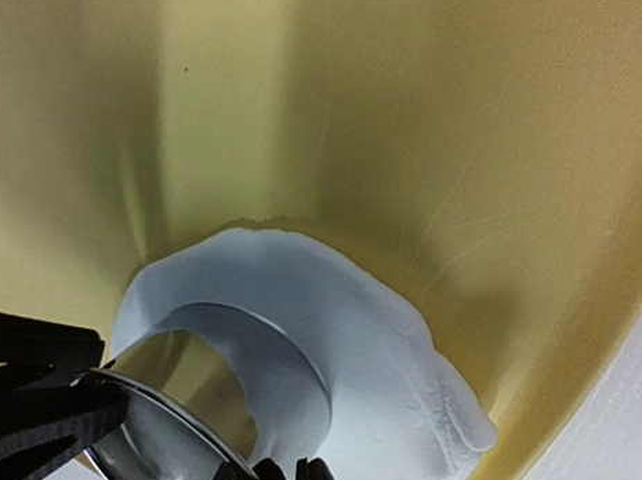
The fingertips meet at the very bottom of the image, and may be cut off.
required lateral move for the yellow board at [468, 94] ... Right.
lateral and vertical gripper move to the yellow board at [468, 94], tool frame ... Right by 0.032 meters, up by 0.076 meters.
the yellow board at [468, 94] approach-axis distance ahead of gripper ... 0.020 meters.
